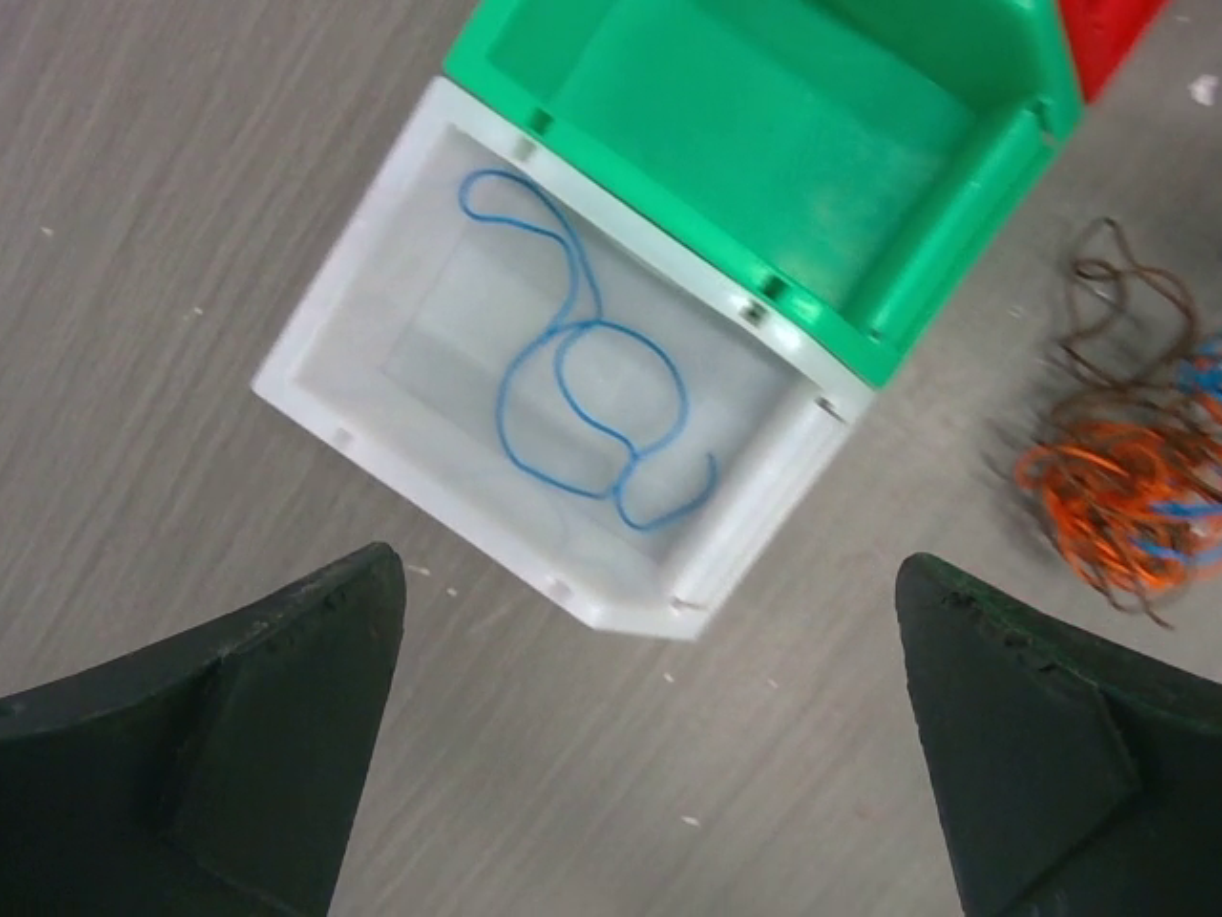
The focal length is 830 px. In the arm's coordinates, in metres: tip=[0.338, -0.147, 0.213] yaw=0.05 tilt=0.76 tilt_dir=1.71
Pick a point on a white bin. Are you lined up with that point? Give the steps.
White bin: pixel (438, 287)
Going straight down, the gripper lands at: (693, 452)
Gap right in the picture ≈ -0.105 m
Gap up in the picture ≈ 0.067 m
Picture right, in the arm's axes = (cos(yaw), sin(yaw)) = (cos(0.05), sin(0.05)) = (0.999, 0.050)
Picture up, in the arm's axes = (-sin(yaw), cos(yaw)) = (-0.050, 0.999)
Move = gap right × picture right + gap up × picture up = -0.105 × (0.999, 0.050) + 0.067 × (-0.050, 0.999) = (-0.108, 0.062) m
New position = tip + move = (0.338, -0.147) + (-0.108, 0.062) = (0.230, -0.085) m
Length of the move = √((-0.108)² + 0.062²) = 0.125 m
Lined up (within 0.02 m)? 0.125 ≥ 0.02, so no
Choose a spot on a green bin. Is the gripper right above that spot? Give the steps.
Green bin: pixel (825, 134)
Going straight down, the gripper lands at: (693, 452)
Gap right in the picture ≈ 0.051 m
Gap up in the picture ≈ 0.125 m
Picture right, in the arm's axes = (cos(yaw), sin(yaw)) = (cos(0.05), sin(0.05)) = (0.999, 0.050)
Picture up, in the arm's axes = (-sin(yaw), cos(yaw)) = (-0.050, 0.999)
Move = gap right × picture right + gap up × picture up = 0.051 × (0.999, 0.050) + 0.125 × (-0.050, 0.999) = (0.045, 0.127) m
New position = tip + move = (0.338, -0.147) + (0.045, 0.127) = (0.383, -0.020) m
Length of the move = √(0.045² + 0.127²) = 0.135 m
Lined up (within 0.02 m)? 0.135 ≥ 0.02, so no
